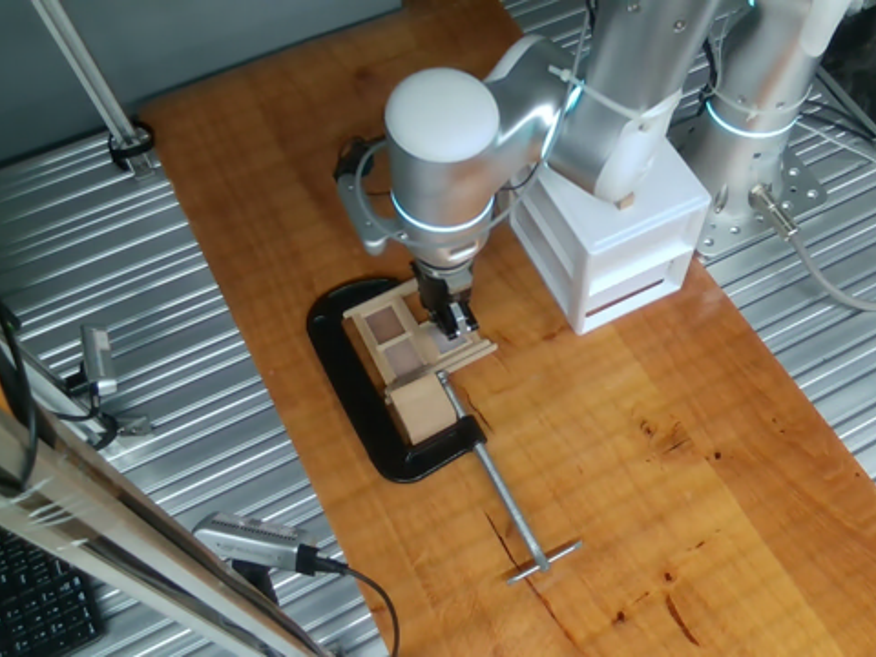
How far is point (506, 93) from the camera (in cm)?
72.1
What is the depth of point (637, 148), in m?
0.743
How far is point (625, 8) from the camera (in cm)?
67.0
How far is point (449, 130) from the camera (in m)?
0.670
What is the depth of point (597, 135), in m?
0.746
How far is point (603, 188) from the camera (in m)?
0.773
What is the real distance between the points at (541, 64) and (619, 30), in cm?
9.9
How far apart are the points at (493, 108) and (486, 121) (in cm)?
1.3
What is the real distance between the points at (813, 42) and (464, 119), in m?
0.486
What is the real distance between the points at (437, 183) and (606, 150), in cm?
15.3
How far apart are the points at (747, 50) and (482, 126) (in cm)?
45.4
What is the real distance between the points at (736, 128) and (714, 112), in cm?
3.7
